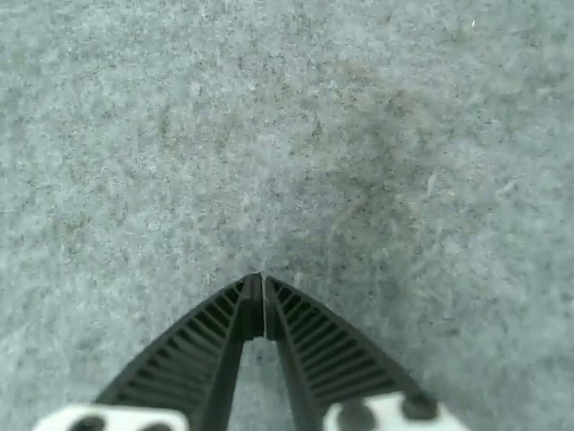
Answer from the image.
Measured from the camera, point (569, 113) is 7 inches away.
When point (548, 159) and point (294, 317) are compared by distance to the camera, the closer is point (294, 317).
Point (569, 113) lies at a distance from point (294, 317) of about 6 inches.
The camera is separated from point (528, 176) by 7 inches.
From the lens, point (508, 390) is about 6 inches away.
The estimated depth of point (195, 230) from the camera is 6 inches.
